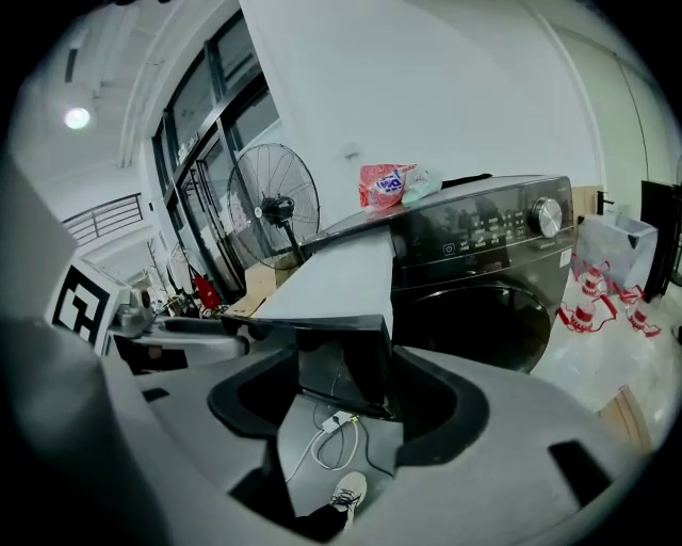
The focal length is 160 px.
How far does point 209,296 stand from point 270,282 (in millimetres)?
1838

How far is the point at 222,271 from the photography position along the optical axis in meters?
2.35

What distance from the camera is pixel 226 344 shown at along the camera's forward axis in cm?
11.8

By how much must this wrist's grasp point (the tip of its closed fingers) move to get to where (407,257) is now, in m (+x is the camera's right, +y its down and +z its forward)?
(0.120, -0.072, 0.162)

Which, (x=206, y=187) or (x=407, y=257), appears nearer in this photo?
(x=407, y=257)

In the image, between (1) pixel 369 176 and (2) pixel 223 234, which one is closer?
(1) pixel 369 176

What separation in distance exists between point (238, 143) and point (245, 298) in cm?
182.8

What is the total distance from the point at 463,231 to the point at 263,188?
5.511ft

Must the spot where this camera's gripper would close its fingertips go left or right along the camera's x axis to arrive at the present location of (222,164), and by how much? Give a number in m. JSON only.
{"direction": "left", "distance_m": 1.526}

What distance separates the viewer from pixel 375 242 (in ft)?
0.95

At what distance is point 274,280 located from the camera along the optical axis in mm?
1275

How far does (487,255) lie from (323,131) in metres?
1.12

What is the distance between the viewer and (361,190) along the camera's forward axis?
0.49 metres

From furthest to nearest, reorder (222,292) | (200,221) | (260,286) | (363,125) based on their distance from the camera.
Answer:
1. (222,292)
2. (200,221)
3. (260,286)
4. (363,125)

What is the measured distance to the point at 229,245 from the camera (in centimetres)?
202.4

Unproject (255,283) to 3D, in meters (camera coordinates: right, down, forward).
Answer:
(-0.820, 0.136, 1.388)

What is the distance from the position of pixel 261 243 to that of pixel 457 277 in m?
1.95

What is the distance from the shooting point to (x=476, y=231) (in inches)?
8.34

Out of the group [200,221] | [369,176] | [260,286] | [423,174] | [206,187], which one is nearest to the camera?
[423,174]

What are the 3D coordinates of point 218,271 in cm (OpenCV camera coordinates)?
(-218.6, 5.0, 242.3)

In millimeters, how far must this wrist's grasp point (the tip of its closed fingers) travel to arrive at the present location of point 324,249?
263

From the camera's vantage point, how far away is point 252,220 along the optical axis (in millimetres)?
1696

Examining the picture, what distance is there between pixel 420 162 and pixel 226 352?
109.0 centimetres

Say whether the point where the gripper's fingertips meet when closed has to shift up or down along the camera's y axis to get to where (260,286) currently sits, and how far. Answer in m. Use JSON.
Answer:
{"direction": "down", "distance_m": 0.108}

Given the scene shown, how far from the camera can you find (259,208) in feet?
2.74

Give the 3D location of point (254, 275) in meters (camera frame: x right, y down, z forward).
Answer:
(-0.839, 0.067, 1.404)

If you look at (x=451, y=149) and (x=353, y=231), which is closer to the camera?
(x=353, y=231)
